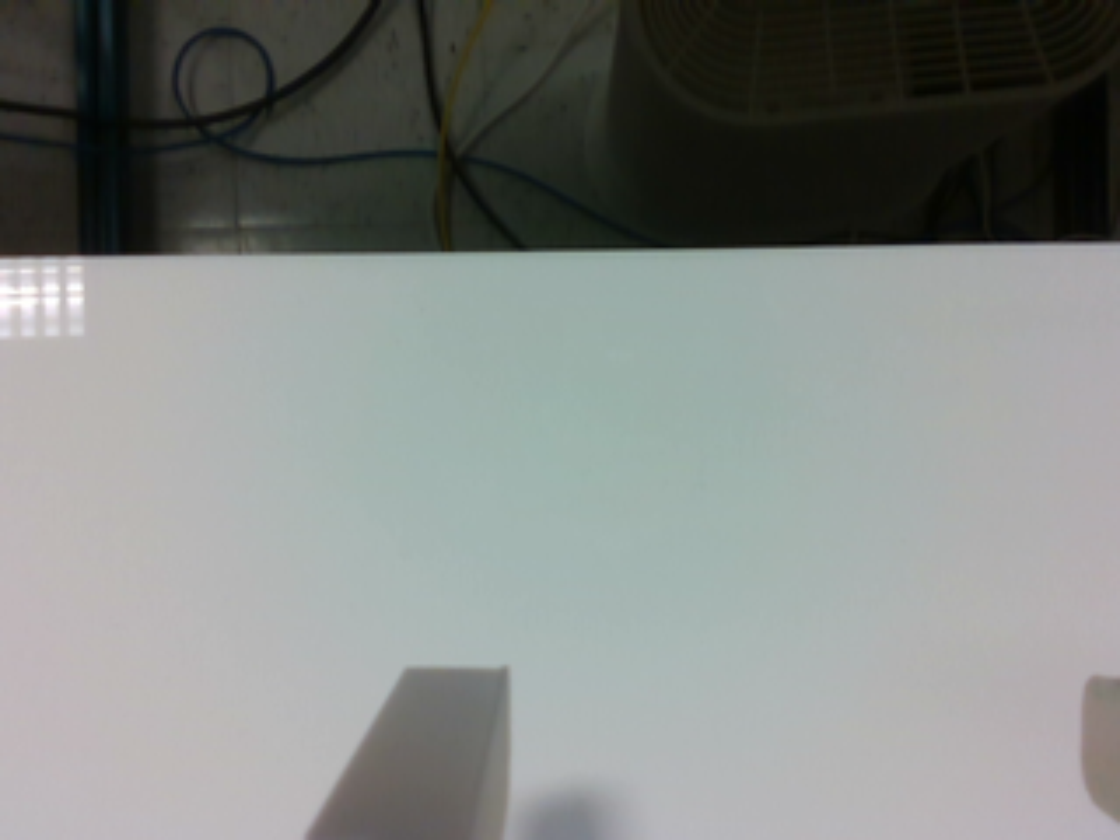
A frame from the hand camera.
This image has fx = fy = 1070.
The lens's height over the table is 32.1cm.
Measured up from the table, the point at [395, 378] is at 0.0cm.
